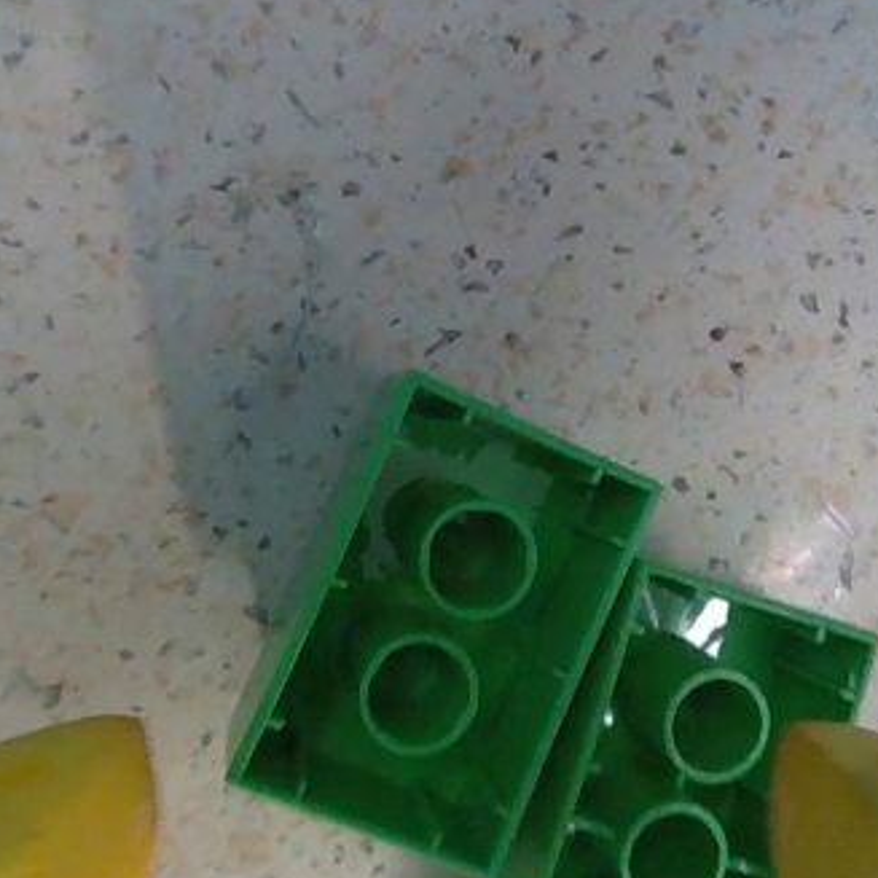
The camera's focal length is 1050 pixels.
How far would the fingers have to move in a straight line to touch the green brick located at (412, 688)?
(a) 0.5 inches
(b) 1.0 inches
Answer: (b)
